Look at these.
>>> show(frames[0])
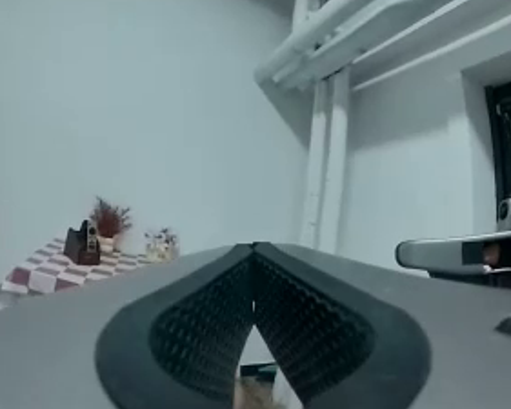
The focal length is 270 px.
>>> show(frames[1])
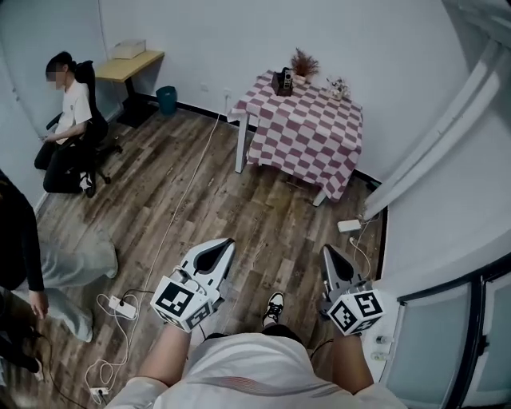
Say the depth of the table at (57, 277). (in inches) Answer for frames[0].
Looks like 33.5 inches.
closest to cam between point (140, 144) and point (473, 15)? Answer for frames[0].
Point (473, 15) is in front.
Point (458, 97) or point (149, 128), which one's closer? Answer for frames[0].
Point (458, 97) is nearer the lens.
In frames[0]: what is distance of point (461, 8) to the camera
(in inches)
32.9 inches or so.
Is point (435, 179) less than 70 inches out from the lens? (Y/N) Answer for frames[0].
Y
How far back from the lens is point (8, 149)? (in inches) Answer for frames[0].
Point (8, 149) sits about 44.7 inches away.
